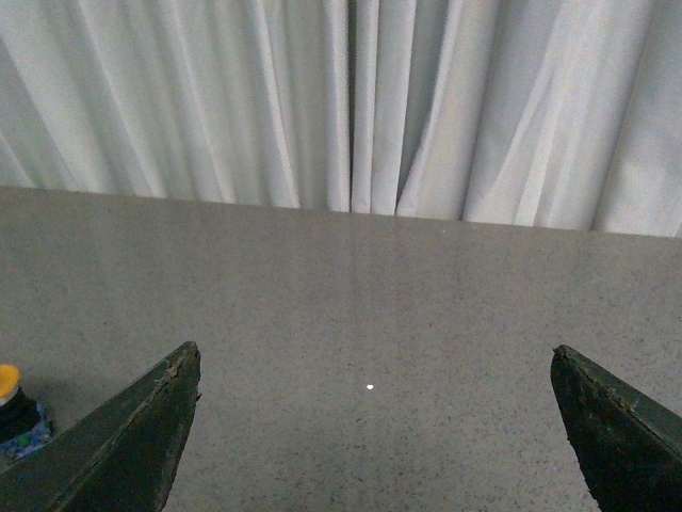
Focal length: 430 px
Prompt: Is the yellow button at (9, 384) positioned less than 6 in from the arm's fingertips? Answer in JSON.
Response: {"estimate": false}

